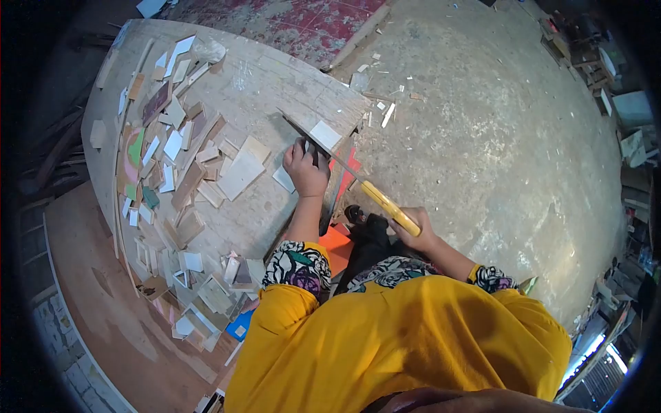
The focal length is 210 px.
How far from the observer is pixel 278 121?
0.47m

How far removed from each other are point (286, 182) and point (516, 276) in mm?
1782

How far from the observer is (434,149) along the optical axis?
1096 mm

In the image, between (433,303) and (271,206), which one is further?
(271,206)

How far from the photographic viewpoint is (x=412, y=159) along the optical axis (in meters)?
1.14

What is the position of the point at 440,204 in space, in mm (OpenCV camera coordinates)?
(583, -56, 1163)

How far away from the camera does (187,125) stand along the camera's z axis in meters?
0.47

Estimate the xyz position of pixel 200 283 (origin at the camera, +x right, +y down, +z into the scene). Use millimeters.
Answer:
(-482, 239, 576)

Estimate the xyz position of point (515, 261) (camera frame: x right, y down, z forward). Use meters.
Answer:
(1.318, 0.365, 1.175)

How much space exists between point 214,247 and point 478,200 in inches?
54.45

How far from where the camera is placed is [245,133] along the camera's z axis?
0.48m

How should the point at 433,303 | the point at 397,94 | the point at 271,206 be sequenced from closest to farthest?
the point at 433,303 → the point at 271,206 → the point at 397,94

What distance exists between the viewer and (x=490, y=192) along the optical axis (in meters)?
1.11

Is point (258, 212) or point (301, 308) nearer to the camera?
point (301, 308)

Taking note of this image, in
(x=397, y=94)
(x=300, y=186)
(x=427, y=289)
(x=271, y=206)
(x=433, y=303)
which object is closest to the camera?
(x=433, y=303)

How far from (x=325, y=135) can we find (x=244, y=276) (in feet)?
1.39

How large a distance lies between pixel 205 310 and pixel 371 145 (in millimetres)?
1124

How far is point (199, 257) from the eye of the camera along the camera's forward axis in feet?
1.83

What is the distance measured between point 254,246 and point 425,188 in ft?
3.22

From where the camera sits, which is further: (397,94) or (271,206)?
(397,94)

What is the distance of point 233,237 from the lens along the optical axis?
0.54 meters

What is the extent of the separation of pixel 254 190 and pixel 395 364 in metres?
0.48

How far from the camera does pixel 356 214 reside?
1211 millimetres
